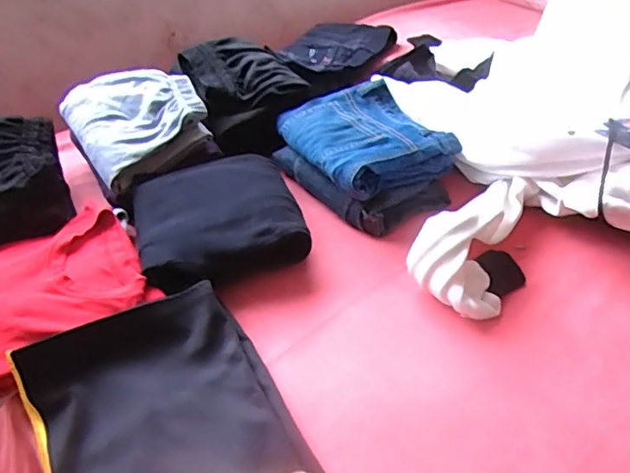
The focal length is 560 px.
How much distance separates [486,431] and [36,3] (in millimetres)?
1057

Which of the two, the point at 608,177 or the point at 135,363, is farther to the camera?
the point at 608,177

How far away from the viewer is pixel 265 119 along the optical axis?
2.960 feet

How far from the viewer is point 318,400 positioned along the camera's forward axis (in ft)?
1.977

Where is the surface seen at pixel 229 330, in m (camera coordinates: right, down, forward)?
(-0.100, 0.109, 0.647)

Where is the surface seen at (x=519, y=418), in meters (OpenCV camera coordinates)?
(0.208, 0.185, 0.561)

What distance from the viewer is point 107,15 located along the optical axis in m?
1.151

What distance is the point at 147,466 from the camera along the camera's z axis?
553 millimetres

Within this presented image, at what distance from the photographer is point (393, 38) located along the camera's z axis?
1.258 metres

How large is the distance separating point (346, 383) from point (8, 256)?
0.462 metres

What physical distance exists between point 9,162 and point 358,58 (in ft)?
2.212

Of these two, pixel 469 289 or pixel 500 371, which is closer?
pixel 500 371

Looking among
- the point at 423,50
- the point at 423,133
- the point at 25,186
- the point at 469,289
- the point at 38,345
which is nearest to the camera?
the point at 38,345

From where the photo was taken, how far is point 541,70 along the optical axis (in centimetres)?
97.0

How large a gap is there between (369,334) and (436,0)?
1.187 m

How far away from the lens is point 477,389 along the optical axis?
593 millimetres

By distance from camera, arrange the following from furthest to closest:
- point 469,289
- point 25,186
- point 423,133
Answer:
point 423,133 > point 25,186 > point 469,289

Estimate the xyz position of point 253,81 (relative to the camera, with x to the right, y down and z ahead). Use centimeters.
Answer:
(-10.2, -25.7, 92.1)

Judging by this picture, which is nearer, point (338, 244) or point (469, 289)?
point (469, 289)

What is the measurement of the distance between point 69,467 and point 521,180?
665 millimetres

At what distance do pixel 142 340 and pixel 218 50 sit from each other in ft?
1.858

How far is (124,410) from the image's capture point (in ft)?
1.915

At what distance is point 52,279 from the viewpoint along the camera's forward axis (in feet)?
2.229
